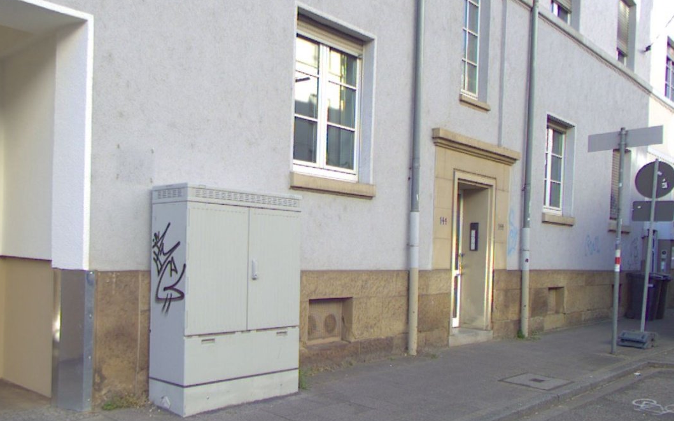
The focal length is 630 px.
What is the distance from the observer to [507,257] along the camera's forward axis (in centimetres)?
1086

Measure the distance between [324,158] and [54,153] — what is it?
3.29 meters

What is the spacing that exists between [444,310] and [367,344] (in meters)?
1.84

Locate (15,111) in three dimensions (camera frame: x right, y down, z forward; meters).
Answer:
(-3.06, -0.93, 5.74)

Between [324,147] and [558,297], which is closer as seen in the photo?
[324,147]

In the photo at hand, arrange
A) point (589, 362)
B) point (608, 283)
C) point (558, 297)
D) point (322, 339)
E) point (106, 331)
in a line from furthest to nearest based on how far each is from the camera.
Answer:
point (608, 283) → point (558, 297) → point (589, 362) → point (322, 339) → point (106, 331)

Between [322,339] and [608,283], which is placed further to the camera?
[608,283]

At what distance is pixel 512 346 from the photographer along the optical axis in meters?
9.53

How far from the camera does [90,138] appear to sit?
491cm

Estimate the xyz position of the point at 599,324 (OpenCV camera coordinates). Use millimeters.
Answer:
(5117, 2190, 13292)

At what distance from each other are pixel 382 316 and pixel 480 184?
3.55 m

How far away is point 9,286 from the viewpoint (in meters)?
5.87

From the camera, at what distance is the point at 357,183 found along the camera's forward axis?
24.9 ft

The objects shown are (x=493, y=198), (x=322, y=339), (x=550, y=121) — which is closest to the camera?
(x=322, y=339)

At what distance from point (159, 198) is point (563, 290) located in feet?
32.2

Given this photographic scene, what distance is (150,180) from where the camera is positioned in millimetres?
5356

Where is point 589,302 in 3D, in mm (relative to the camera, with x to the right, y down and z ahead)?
(5132, 1855, 13875)

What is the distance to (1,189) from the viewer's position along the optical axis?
585cm

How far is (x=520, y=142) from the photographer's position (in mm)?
11331

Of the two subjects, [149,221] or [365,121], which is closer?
[149,221]

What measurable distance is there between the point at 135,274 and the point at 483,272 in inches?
265

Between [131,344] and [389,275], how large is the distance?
152 inches

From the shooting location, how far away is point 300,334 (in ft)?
19.6
